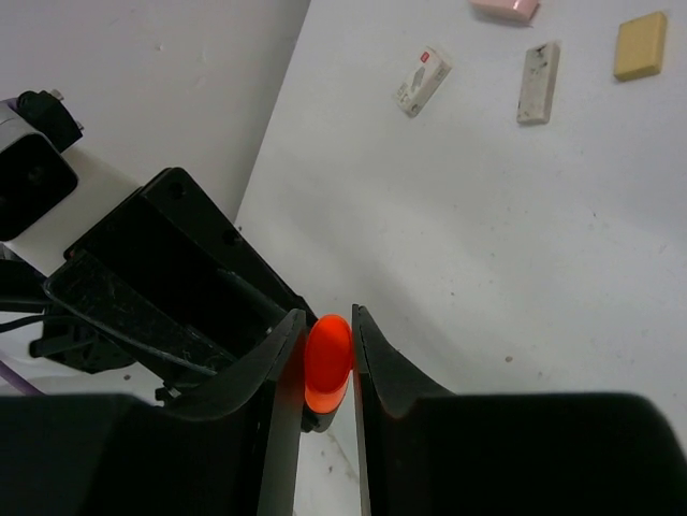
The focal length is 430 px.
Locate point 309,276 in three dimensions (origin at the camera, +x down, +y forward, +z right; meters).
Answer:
(0.020, 0.530, -0.045)

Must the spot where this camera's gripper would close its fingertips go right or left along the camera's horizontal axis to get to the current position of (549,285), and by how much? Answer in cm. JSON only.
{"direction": "right", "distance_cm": 14.4}

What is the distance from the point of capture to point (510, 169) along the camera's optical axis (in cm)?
32.2

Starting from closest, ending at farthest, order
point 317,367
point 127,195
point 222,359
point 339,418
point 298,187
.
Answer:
point 317,367 → point 222,359 → point 127,195 → point 339,418 → point 298,187

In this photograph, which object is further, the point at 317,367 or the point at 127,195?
the point at 127,195

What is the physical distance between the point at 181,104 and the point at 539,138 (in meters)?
0.55

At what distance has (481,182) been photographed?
342 mm

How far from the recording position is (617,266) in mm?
256

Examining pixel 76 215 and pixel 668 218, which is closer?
pixel 76 215

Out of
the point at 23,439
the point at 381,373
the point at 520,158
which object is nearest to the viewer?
the point at 23,439

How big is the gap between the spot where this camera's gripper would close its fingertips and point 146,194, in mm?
104

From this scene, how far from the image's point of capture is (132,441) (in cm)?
3.9

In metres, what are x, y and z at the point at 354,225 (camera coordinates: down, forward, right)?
(-0.039, 0.469, 0.010)

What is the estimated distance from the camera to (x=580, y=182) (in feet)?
0.92

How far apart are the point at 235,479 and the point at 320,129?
528mm

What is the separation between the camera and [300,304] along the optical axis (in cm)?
19.6

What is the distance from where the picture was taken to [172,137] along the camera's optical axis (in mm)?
668

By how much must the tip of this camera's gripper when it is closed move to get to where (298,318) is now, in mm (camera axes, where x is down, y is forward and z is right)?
(-1, -16, -9)

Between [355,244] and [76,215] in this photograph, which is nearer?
[76,215]

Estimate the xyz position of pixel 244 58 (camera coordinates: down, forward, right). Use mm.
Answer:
(-318, 663, -159)

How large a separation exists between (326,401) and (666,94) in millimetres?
262

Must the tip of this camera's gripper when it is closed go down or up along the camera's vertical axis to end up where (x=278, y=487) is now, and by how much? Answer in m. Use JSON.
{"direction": "down", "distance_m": 0.032}

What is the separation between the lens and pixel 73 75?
0.57 meters

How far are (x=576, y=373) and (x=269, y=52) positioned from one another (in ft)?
2.09

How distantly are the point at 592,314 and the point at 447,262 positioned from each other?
0.403ft

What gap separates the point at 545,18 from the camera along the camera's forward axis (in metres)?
0.31

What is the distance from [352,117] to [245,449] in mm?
471
